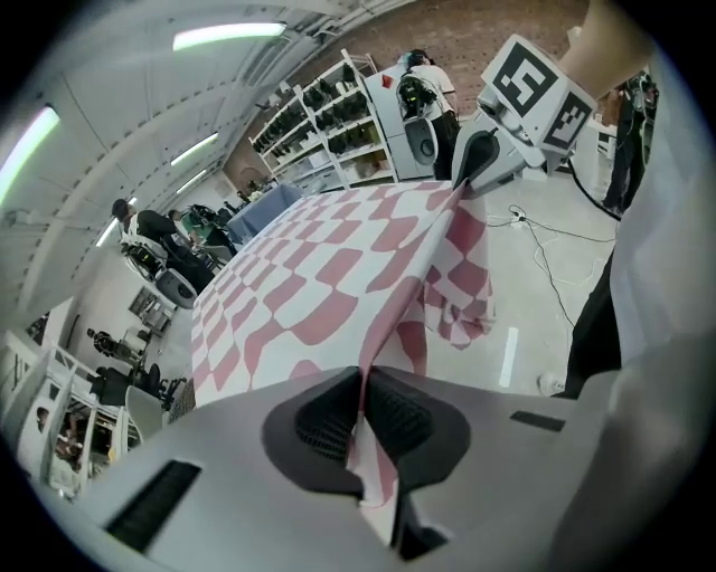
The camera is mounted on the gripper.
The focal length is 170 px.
which is nearer, the surface at [337, 217] or the surface at [250, 249]
=> the surface at [337, 217]
Along the viewing direction, how far away is the surface at [261, 261]?
=> about 429 mm
What's the range from the camera to the surface at [227, 288]?
=> about 430 mm
